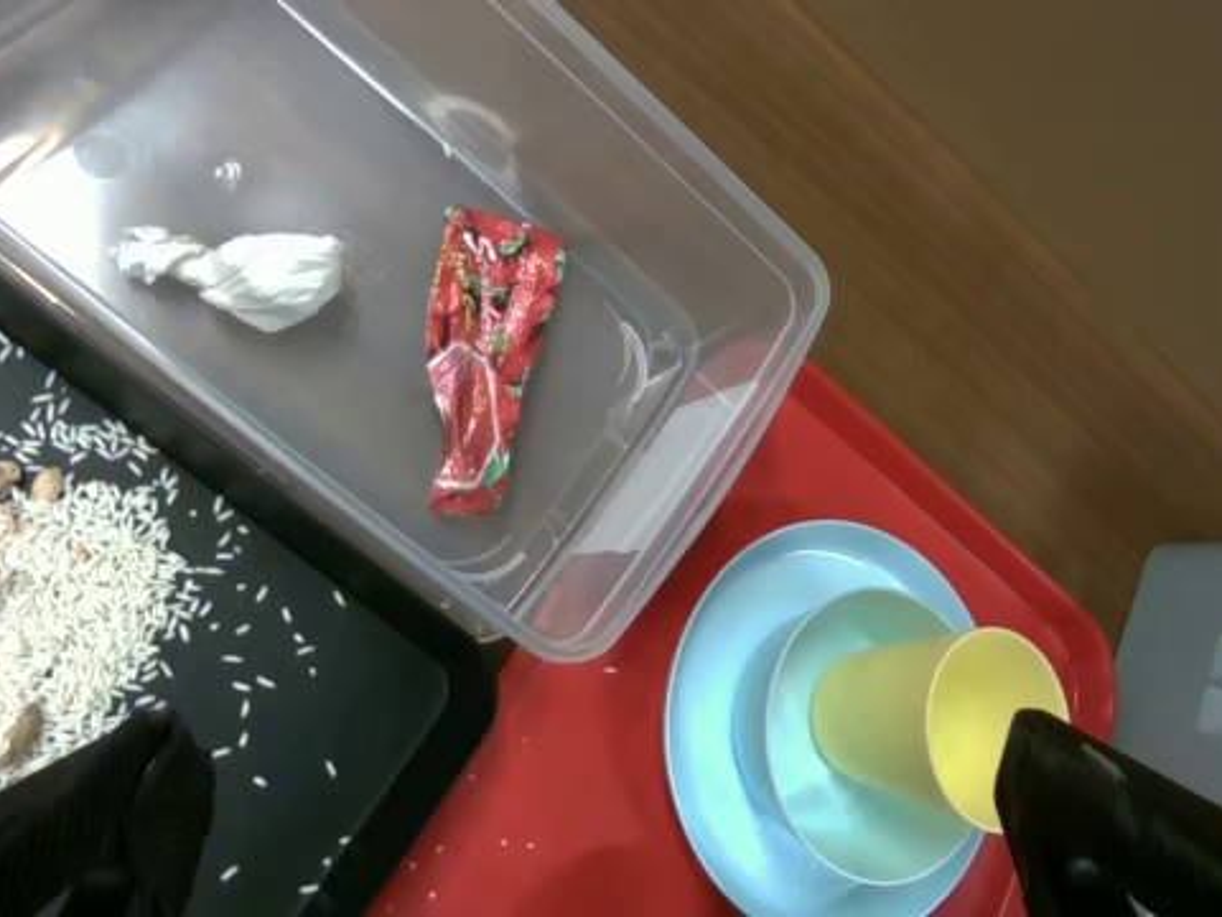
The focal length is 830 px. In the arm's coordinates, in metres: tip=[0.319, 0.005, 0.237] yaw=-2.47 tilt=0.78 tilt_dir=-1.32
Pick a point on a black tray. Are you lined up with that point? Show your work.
Black tray: at (390, 711)
Going straight down, the gripper lands at: (361, 689)
Gap right in the picture ≈ 0.012 m
Gap up in the picture ≈ -0.008 m
Picture right, in the arm's axes = (cos(yaw), sin(yaw)) = (cos(-2.47), sin(-2.47)) = (-0.783, -0.622)
Picture up, in the arm's axes = (-sin(yaw), cos(yaw)) = (0.622, -0.783)
Move = gap right × picture right + gap up × picture up = 0.012 × (-0.783, -0.622) + (-0.008) × (0.622, -0.783) = (-0.014, -0.001) m
New position = tip + move = (0.319, 0.005) + (-0.014, -0.001) = (0.305, 0.004) m
Length of the move = √((-0.014)² + (-0.001)²) = 0.014 m
Lined up (within 0.02 m)? 0.014 < 0.02, so yes
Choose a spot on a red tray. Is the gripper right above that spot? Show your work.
Red tray: at (556, 831)
Going straight down, the gripper lands at: (361, 689)
Gap right in the picture ≈ 0.080 m
Gap up in the picture ≈ -0.056 m
Picture right, in the arm's axes = (cos(yaw), sin(yaw)) = (cos(-2.47), sin(-2.47)) = (-0.783, -0.622)
Picture up, in the arm's axes = (-sin(yaw), cos(yaw)) = (0.622, -0.783)
Move = gap right × picture right + gap up × picture up = 0.080 × (-0.783, -0.622) + (-0.056) × (0.622, -0.783) = (-0.097, -0.006) m
New position = tip + move = (0.319, 0.005) + (-0.097, -0.006) = (0.222, -0.001) m
Length of the move = √((-0.097)² + (-0.006)²) = 0.097 m
Lined up (within 0.02 m)? 0.097 ≥ 0.02, so no
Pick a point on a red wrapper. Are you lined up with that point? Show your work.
Red wrapper: at (497, 276)
Going straight down, the gripper lands at: (361, 689)
Gap right in the picture ≈ 0.043 m
Gap up in the picture ≈ 0.175 m
Picture right, in the arm's axes = (cos(yaw), sin(yaw)) = (cos(-2.47), sin(-2.47)) = (-0.783, -0.622)
Picture up, in the arm's axes = (-sin(yaw), cos(yaw)) = (0.622, -0.783)
Move = gap right × picture right + gap up × picture up = 0.043 × (-0.783, -0.622) + 0.175 × (0.622, -0.783) = (0.075, -0.164) m
New position = tip + move = (0.319, 0.005) + (0.075, -0.164) = (0.394, -0.159) m
Length of the move = √(0.075² + (-0.164)²) = 0.180 m
Lined up (within 0.02 m)? 0.180 ≥ 0.02, so no
